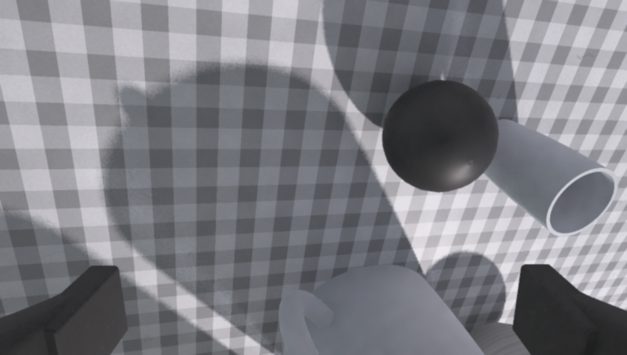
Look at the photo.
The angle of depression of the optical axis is 56°.
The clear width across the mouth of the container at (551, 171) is 1.1 inches.
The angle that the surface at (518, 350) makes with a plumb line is 13°.
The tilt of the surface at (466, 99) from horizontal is 63°.
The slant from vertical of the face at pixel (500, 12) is 90°.
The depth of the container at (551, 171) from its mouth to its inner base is 1.8 inches.
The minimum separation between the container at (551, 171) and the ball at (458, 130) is 0.6 inches.
